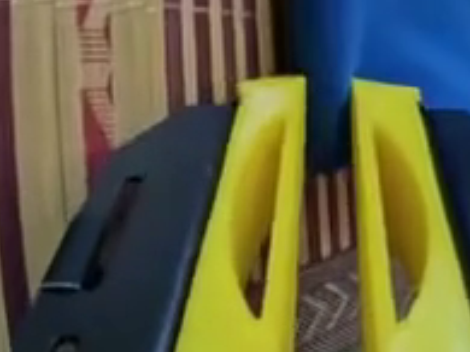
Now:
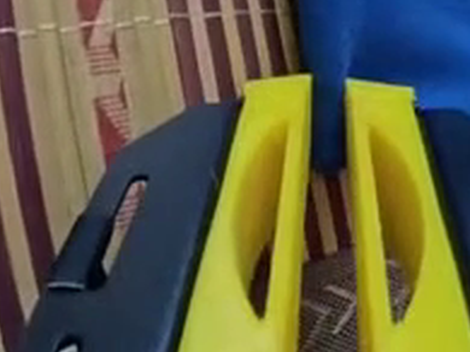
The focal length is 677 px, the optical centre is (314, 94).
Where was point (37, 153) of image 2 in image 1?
[17, 148]
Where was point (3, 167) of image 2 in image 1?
out of view
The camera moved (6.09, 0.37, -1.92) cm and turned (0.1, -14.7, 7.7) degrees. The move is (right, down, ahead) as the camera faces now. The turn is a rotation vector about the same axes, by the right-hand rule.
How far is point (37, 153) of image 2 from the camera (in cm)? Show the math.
Same point in image 1: (17, 148)
Lens distortion: too large to triangulate
Depth ≈ 21.7 cm
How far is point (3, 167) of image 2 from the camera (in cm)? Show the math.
Same point in image 1: out of view, so can't triangulate
Depth ≈ 20.8 cm
